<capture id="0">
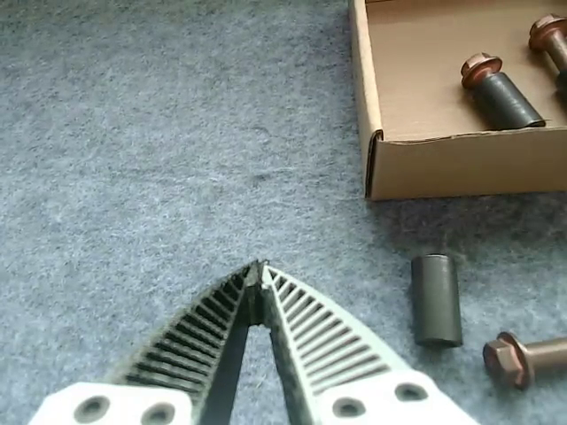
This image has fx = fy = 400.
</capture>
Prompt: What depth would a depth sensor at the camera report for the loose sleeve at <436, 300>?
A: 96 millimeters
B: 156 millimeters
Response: B: 156 millimeters

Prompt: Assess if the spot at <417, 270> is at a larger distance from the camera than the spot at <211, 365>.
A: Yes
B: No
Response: A: Yes

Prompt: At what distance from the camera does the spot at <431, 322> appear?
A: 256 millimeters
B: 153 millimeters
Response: B: 153 millimeters

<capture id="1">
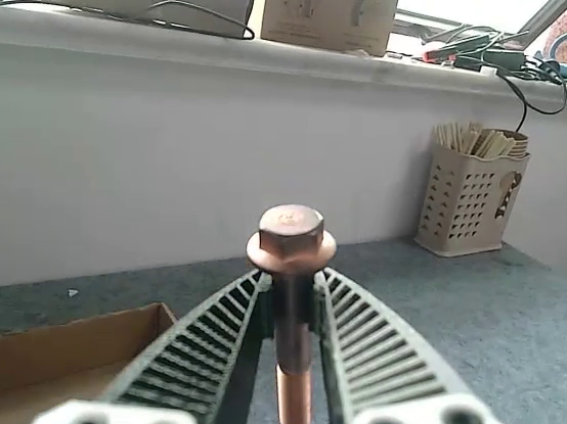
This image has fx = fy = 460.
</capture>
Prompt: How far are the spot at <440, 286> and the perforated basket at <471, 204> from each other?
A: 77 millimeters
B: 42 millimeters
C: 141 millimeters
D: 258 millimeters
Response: C: 141 millimeters

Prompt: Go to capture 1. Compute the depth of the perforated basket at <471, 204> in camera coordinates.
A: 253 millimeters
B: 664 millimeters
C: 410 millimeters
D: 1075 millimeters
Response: B: 664 millimeters

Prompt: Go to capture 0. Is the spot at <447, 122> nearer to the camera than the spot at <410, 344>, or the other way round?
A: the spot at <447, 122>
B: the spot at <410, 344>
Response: B: the spot at <410, 344>

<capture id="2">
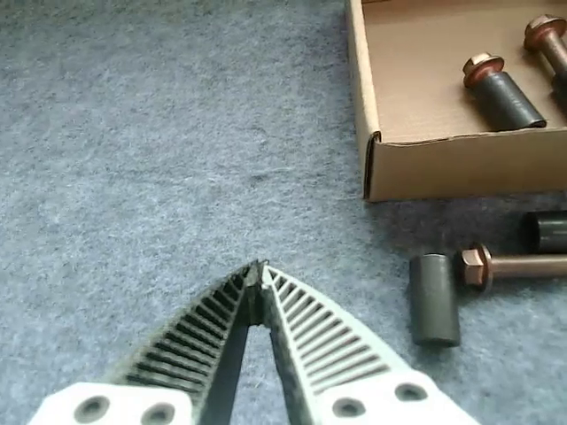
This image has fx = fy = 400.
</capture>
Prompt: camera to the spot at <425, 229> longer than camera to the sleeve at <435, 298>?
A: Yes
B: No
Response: A: Yes

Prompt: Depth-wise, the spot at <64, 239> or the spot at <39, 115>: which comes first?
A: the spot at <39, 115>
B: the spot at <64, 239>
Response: B: the spot at <64, 239>

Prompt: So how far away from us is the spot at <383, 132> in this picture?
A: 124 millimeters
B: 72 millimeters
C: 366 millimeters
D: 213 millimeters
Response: D: 213 millimeters

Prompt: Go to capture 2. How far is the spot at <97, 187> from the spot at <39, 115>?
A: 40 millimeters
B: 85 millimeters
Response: B: 85 millimeters

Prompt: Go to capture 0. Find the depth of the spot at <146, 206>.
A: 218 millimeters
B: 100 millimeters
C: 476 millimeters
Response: A: 218 millimeters

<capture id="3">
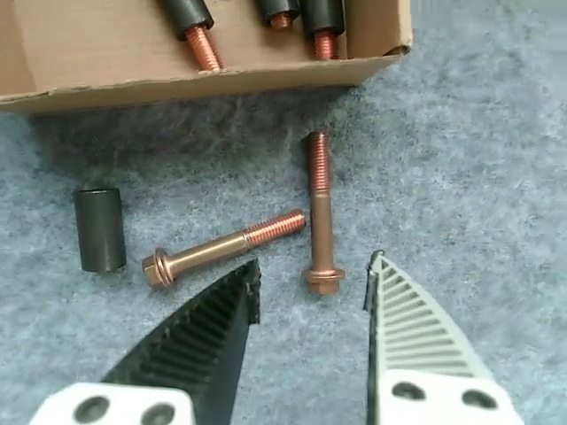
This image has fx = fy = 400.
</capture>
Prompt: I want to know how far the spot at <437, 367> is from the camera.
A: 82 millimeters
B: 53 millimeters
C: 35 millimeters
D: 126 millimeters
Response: A: 82 millimeters

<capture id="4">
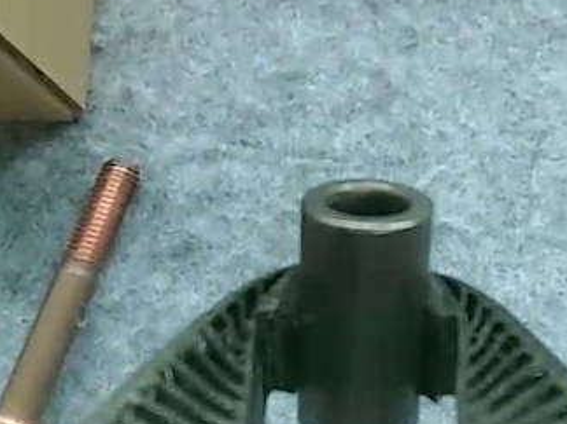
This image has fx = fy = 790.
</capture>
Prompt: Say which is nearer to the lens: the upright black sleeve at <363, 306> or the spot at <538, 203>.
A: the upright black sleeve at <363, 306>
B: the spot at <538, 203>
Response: A: the upright black sleeve at <363, 306>

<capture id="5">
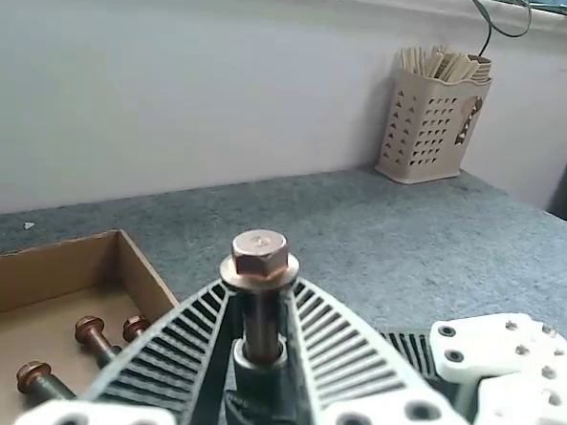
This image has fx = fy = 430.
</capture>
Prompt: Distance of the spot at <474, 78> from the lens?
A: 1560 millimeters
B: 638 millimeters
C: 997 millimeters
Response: B: 638 millimeters

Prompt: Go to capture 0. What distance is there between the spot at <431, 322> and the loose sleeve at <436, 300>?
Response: 9 millimeters

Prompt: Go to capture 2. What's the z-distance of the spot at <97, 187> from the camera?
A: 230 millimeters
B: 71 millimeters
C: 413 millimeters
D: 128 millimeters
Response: A: 230 millimeters

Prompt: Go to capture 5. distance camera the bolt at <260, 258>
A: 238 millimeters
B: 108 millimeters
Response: B: 108 millimeters

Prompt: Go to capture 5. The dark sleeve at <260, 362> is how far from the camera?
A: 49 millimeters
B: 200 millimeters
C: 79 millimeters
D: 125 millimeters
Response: D: 125 millimeters

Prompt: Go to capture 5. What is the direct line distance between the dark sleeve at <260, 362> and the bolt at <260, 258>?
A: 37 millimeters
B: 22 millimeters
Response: A: 37 millimeters

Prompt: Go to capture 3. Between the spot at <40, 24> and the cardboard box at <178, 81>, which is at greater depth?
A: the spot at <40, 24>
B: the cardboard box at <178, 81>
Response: A: the spot at <40, 24>

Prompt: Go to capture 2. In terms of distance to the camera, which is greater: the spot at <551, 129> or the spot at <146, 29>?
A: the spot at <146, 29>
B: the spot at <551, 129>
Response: A: the spot at <146, 29>

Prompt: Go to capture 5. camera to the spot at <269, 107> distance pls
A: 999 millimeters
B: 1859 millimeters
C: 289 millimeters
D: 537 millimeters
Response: D: 537 millimeters

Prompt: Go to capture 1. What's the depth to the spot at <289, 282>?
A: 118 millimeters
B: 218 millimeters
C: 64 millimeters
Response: A: 118 millimeters

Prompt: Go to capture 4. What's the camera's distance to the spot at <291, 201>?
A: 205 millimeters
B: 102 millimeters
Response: A: 205 millimeters

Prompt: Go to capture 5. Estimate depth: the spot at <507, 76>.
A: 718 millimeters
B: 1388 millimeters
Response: A: 718 millimeters

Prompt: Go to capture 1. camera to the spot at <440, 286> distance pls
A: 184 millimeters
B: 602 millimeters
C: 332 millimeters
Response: B: 602 millimeters

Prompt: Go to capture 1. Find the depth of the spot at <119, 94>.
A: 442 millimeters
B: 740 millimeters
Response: A: 442 millimeters

